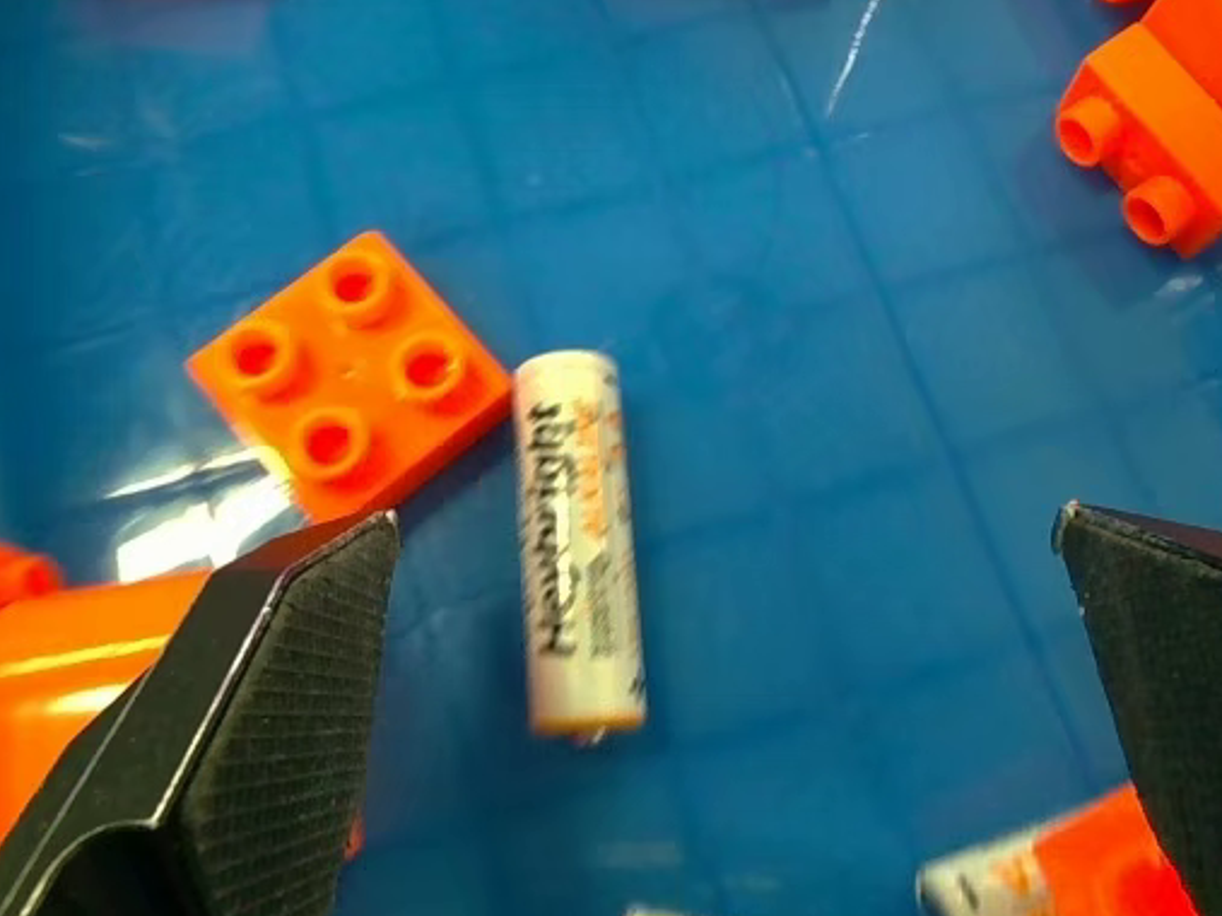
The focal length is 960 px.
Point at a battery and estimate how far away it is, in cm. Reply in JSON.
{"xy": [574, 473], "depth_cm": 12.2}
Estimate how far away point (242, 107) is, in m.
0.15
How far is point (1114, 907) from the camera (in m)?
0.10
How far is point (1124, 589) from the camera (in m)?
0.09
